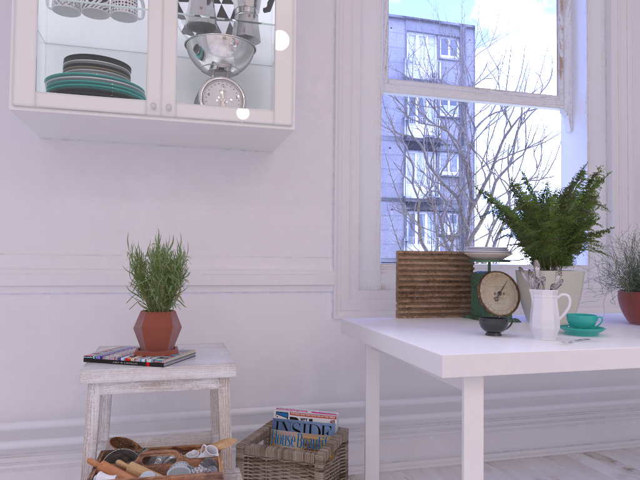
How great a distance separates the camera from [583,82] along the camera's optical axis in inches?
103

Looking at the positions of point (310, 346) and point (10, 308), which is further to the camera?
point (310, 346)

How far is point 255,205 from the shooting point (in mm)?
2122

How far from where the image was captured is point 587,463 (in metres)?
2.26

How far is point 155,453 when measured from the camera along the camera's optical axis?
52.9 inches

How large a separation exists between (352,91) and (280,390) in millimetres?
1217

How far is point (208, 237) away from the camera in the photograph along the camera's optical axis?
2071 millimetres

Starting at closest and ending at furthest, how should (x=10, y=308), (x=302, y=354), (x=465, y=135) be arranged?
(x=10, y=308) < (x=302, y=354) < (x=465, y=135)

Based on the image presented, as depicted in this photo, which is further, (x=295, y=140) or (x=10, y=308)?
(x=295, y=140)

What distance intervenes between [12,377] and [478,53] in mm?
2321

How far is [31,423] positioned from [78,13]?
1312mm

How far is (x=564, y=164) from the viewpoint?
272cm

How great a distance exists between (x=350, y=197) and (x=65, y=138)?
1.07 m

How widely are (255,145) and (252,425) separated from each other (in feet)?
3.37

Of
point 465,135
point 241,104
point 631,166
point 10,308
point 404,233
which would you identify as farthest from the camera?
point 404,233

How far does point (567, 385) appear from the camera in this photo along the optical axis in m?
2.46

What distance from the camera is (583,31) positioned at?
2.61 m

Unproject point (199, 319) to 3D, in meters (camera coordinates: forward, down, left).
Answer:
(2.05, 0.29, 0.45)

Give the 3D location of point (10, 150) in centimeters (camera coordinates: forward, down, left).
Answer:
(191, -31, 106)

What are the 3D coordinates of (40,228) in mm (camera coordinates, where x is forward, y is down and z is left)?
(1924, -40, 968)

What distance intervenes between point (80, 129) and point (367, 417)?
1.34 meters

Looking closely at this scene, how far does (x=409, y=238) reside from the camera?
19.4ft
